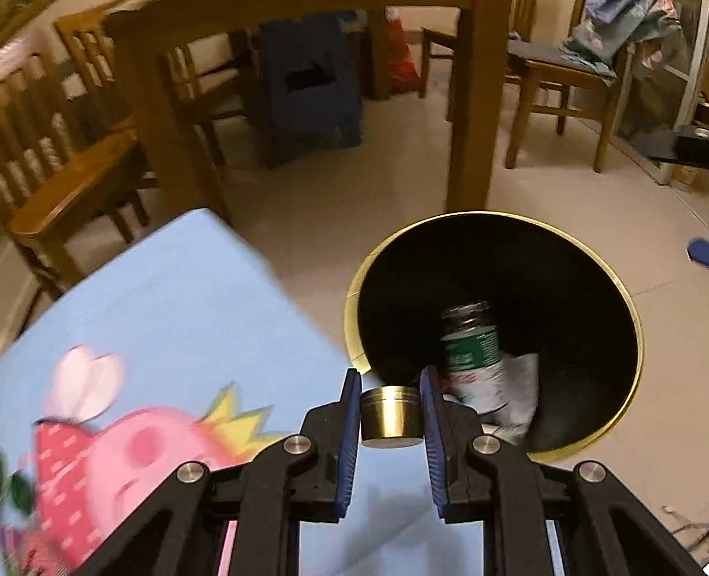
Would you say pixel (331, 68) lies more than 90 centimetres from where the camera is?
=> Yes
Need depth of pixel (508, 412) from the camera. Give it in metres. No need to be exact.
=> It's about 0.35 metres away.
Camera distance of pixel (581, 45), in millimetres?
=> Roughly 860 millimetres.
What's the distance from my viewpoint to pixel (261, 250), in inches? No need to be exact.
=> Roughly 40 inches.
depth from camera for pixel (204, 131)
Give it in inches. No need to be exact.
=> Maybe 52 inches.
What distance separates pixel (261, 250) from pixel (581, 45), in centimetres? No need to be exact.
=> Around 137 centimetres, point to point.
